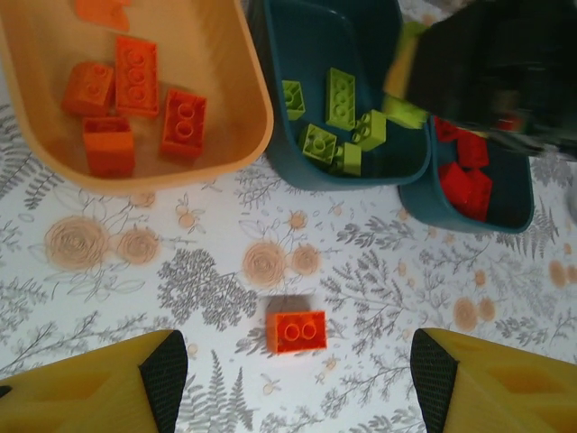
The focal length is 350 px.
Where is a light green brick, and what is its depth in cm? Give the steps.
Position in the image: (370, 135)
Edges: (368, 151), (370, 111)
Size in pixels = √((370 − 368)² + (151 − 111)²) = 40 px
Physical size ≈ 4.2 cm
Depth = focal length × physical size / size in pixels = 350 × 4.2 / 40 = 36.8 cm
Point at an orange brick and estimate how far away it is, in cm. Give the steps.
Position in the image: (91, 83)
Edges: (84, 116), (94, 63)
Size in pixels = √((94 − 84)² + (116 − 63)²) = 54 px
Physical size ≈ 3.9 cm
Depth = focal length × physical size / size in pixels = 350 × 3.9 / 54 = 25.3 cm
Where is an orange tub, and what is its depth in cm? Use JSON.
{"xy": [207, 56], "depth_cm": 32.3}
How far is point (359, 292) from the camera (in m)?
0.353
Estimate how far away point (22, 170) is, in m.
0.248
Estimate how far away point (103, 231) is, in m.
0.263
